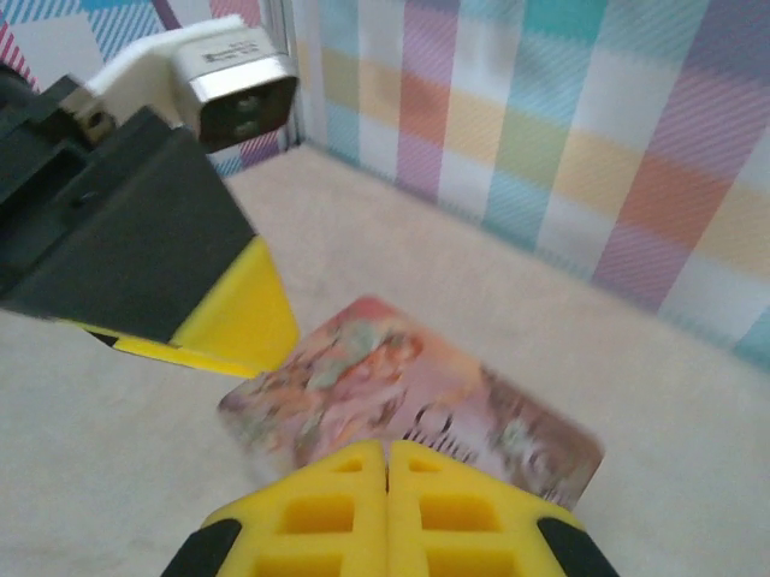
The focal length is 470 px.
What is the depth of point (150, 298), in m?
0.111
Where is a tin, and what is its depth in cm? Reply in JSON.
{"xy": [409, 403], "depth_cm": 37.0}
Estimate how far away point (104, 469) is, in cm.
41.6
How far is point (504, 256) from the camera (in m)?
0.637
